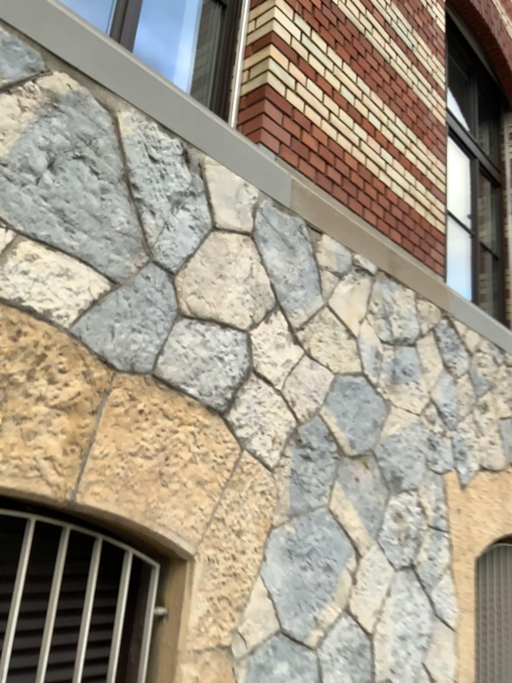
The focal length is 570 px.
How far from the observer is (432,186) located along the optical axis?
3682mm

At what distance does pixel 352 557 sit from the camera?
2332 mm

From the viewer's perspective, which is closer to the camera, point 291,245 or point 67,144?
point 67,144

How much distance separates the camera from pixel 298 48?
108 inches

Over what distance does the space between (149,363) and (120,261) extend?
31cm

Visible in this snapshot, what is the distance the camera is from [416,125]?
357 cm

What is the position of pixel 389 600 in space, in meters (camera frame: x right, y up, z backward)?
(0.58, -1.15, -2.48)

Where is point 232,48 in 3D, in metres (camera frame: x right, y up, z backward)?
(-0.11, 1.31, -2.62)

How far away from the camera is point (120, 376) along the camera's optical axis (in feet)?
5.37

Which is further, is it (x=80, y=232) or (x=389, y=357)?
(x=389, y=357)

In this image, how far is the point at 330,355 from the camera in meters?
2.42

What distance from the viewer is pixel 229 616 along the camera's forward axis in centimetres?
181

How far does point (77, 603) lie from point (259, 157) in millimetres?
1660

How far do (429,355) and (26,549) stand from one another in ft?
7.22

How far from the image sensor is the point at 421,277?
310cm

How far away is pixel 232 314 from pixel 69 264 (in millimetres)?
632

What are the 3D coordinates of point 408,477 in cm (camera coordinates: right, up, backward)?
(72, -68, -271)

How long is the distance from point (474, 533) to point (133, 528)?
2381 mm

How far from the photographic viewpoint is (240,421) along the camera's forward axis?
1.96 metres

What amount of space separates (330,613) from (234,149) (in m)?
1.74

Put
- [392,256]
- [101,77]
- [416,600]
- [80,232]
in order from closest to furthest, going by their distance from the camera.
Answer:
[80,232] < [101,77] < [416,600] < [392,256]

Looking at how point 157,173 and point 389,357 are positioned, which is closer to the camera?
point 157,173

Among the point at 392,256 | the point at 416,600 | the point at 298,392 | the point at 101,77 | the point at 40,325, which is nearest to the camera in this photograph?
the point at 40,325
